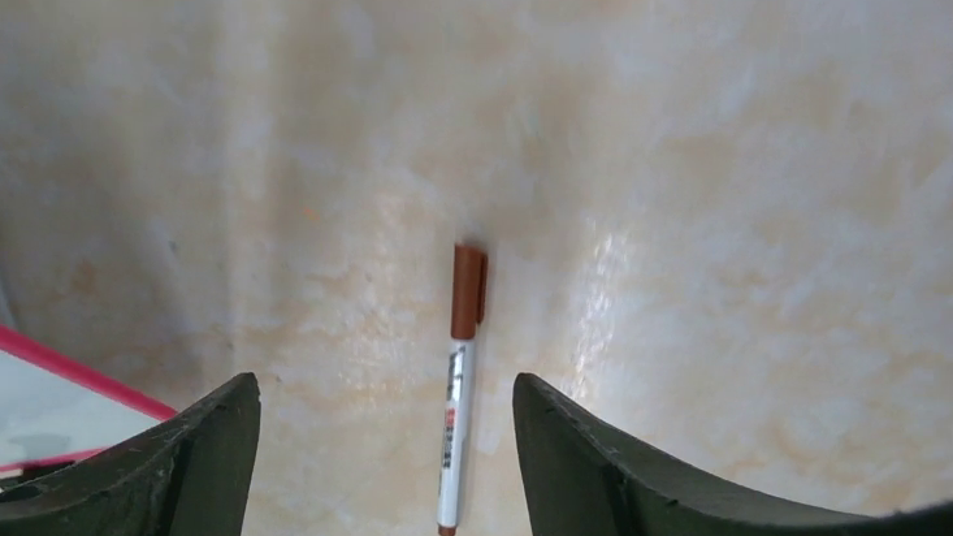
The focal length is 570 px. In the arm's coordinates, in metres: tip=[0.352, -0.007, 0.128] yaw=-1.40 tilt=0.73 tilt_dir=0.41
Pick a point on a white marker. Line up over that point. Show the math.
White marker: pixel (469, 258)
Spot straight below the gripper: (444, 312)
Gap right in the picture: about 0.012 m
Gap up in the picture: about 0.025 m
Picture right, in the arm's axes = (cos(yaw), sin(yaw)) = (cos(-1.40), sin(-1.40)) = (0.170, -0.985)
Picture up, in the arm's axes = (-sin(yaw), cos(yaw)) = (0.985, 0.170)
Move = gap right * picture right + gap up * picture up = 0.012 * (0.170, -0.985) + 0.025 * (0.985, 0.170) = (0.027, -0.008) m
Goal = tip + move = (0.352, -0.007) + (0.027, -0.008) = (0.379, -0.015) m
Length of the move = sqrt(0.027^2 + (-0.008)^2) = 0.028 m
Lined up already (within 0.02 m)? 0.028 >= 0.02, so no
